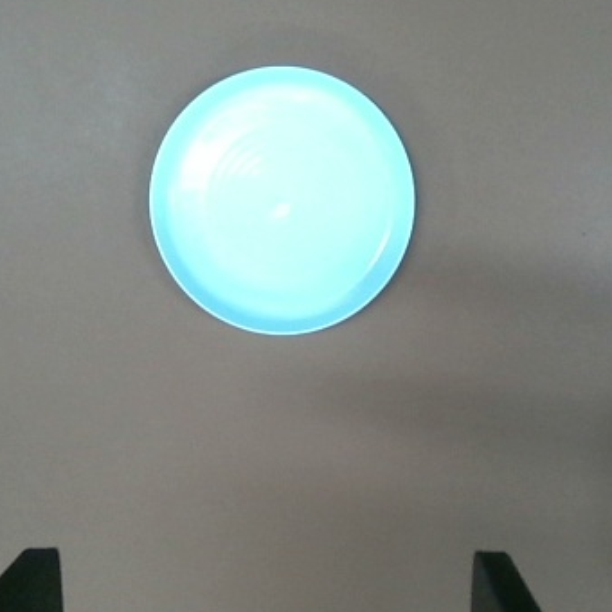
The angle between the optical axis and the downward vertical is 9 degrees.
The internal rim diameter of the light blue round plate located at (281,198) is 17.3 cm.
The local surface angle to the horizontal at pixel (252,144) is 1 degree.
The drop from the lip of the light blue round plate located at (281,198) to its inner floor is 1.0 cm.
